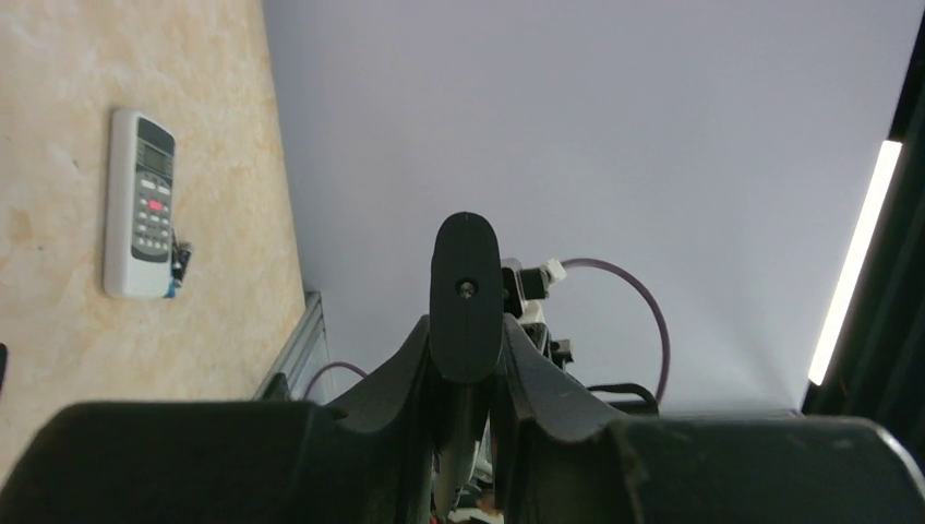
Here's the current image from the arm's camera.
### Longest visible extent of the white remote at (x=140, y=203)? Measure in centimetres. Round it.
13 centimetres

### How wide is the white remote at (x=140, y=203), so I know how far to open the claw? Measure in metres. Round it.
0.05 metres

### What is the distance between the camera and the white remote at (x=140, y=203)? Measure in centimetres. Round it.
33 centimetres

